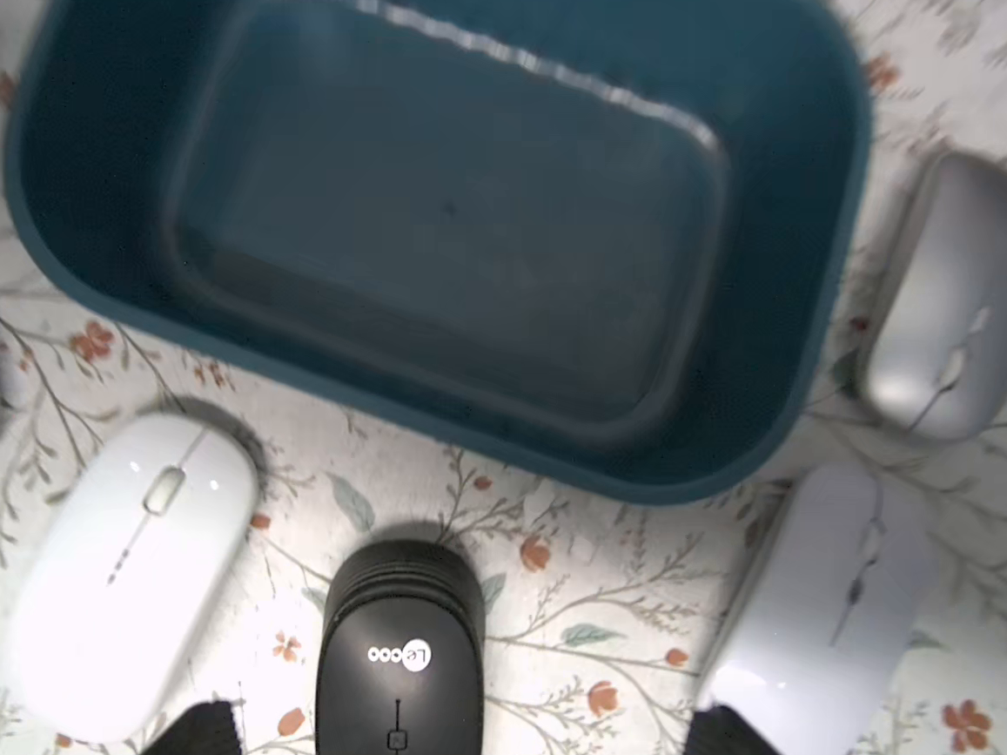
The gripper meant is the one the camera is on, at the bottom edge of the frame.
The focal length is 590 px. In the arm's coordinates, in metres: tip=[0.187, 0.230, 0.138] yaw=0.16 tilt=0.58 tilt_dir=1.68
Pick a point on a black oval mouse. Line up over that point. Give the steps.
Black oval mouse: pixel (400, 686)
Going straight down, the gripper lands at: (461, 606)
Error right in the picture ≈ -0.019 m
Error up in the picture ≈ -0.021 m
Picture right, in the arm's axes = (cos(yaw), sin(yaw)) = (cos(0.16), sin(0.16)) = (0.987, 0.159)
Picture up, in the arm's axes = (-sin(yaw), cos(yaw)) = (-0.159, 0.987)
Move = error right · picture right + error up · picture up = -0.019 · (0.987, 0.159) + (-0.021) · (-0.159, 0.987) = (-0.015, -0.024) m
Target = tip + move = (0.187, 0.230) + (-0.015, -0.024) = (0.172, 0.206) m
Length of the move = √((-0.015)² + (-0.024)²) = 0.028 m
Already lined up (within 0.02 m)? 0.028 ≥ 0.02, so no
